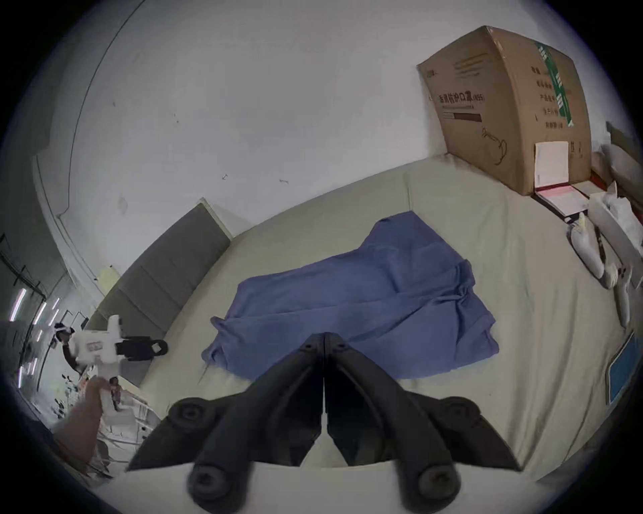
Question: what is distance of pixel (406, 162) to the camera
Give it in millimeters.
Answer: Around 870 millimeters.

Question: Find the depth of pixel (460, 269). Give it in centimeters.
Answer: Roughly 28.9 centimeters from the viewpoint.

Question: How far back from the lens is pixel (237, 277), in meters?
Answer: About 0.722 meters.

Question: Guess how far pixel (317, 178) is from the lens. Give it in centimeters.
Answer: Maybe 100.4 centimeters.

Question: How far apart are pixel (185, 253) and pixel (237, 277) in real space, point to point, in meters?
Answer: About 0.499 meters, straight-line.

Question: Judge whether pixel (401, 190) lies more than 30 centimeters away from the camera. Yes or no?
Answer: yes

